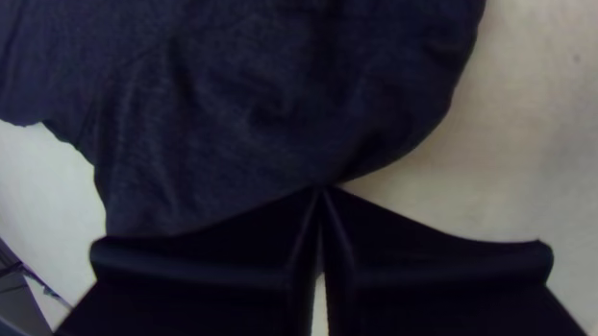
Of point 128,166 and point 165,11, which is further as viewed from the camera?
point 128,166

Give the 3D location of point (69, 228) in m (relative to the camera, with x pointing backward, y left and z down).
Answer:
(-0.237, 0.200, 0.062)

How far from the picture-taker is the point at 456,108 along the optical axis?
0.371 feet

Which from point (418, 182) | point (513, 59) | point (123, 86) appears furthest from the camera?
point (123, 86)

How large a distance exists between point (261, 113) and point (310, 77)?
0.025m

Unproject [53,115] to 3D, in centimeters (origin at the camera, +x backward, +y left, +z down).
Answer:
(-18.7, 17.7, -2.7)

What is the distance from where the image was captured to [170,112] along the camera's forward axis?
14.5 centimetres

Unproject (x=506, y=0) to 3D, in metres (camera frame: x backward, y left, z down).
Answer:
(-0.093, -0.077, -0.059)

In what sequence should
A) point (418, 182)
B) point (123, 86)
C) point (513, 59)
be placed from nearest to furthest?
1. point (513, 59)
2. point (418, 182)
3. point (123, 86)

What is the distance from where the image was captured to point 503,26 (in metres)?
0.097

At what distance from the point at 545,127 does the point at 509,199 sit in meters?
0.033

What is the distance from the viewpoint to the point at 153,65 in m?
0.142

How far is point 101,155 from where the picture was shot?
0.547 feet

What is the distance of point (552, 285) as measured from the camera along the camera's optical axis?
0.123 metres

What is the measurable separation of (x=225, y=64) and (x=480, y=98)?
0.339ft

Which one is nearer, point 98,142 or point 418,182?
point 418,182

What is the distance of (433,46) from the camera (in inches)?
4.05

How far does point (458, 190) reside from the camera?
123mm

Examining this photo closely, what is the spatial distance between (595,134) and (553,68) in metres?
0.037

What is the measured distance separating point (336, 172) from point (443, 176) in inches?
1.70

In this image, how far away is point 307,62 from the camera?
0.119 m

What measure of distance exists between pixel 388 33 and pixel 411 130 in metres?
0.037
